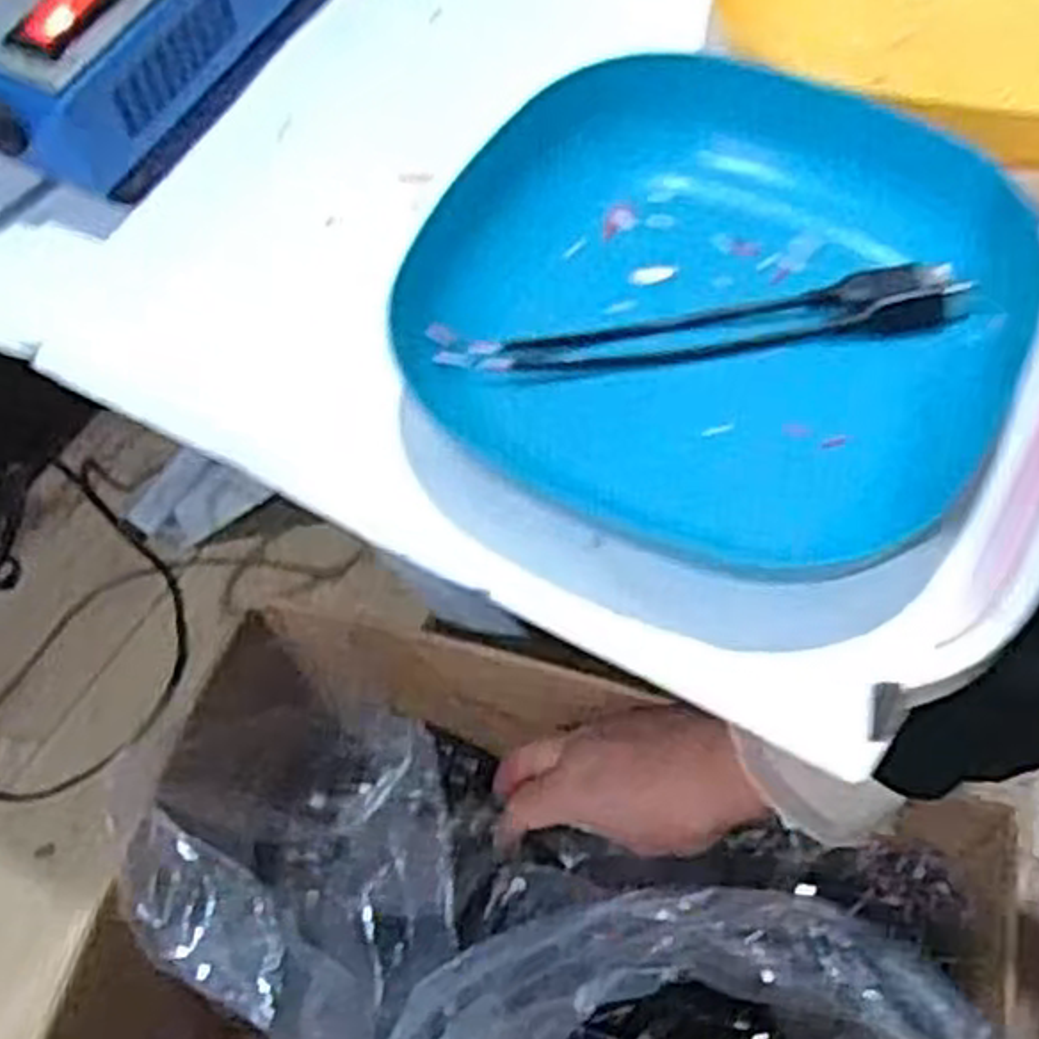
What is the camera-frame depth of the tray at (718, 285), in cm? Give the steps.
Edge pixels: (433, 207), (1007, 423)
Physical size parallel to the image plane ≈ 15.1 cm
Size in the image = √((1007 - 433)² + (423 - 207)²) = 613 px
Focal length ≈ 1230 px
Distance from the camera = focal length · physical size / size in the image = 1230 · 15.1 / 613 = 30.3 cm
